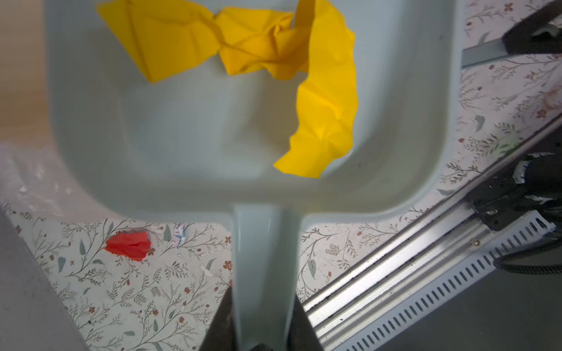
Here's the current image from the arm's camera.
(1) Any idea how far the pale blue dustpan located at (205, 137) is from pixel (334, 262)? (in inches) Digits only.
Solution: 14.6
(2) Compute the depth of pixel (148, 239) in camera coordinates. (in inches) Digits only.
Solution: 15.8
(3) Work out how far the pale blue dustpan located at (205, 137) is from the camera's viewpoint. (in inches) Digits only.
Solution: 3.6
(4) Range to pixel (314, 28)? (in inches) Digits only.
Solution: 3.2
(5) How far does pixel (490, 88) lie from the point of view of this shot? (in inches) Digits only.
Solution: 15.4
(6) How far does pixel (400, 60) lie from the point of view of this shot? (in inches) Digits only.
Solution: 3.7
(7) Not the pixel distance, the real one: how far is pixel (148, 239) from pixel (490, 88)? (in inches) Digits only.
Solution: 26.4
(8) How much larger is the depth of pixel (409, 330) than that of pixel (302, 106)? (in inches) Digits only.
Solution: 12.1
